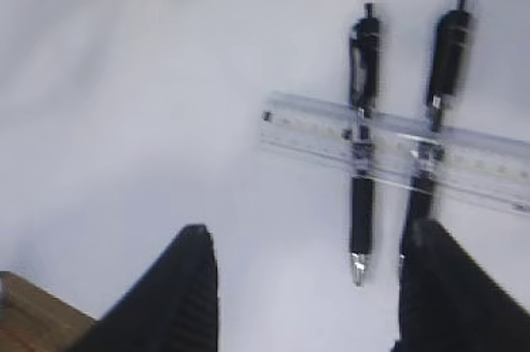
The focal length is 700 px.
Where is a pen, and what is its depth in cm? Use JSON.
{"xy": [365, 34], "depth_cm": 36.4}
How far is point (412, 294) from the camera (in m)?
0.106
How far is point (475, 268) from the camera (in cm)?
9.9
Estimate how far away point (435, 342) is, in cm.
9.4
